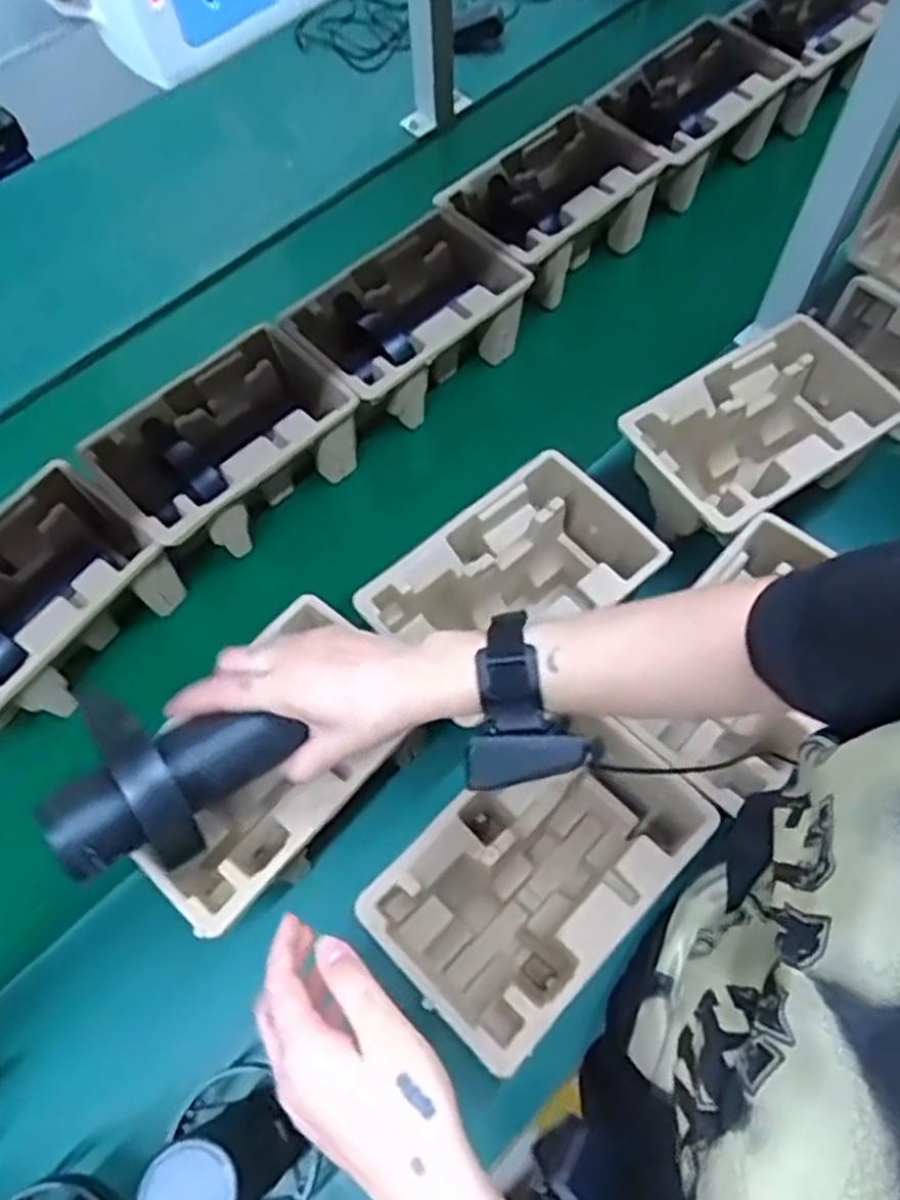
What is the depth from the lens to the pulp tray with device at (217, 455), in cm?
75.4
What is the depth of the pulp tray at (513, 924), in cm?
58.5
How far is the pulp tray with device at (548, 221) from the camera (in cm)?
85.4
